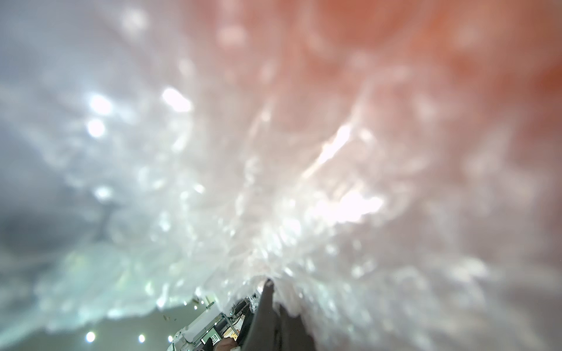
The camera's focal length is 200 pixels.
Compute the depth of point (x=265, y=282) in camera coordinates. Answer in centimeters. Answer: ~9.3 cm
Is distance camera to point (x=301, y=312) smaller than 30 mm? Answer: No
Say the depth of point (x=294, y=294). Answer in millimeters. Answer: ~79 mm
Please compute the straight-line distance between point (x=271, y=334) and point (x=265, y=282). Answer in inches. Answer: ~1.3 in
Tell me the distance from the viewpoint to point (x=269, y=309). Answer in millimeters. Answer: ~71 mm
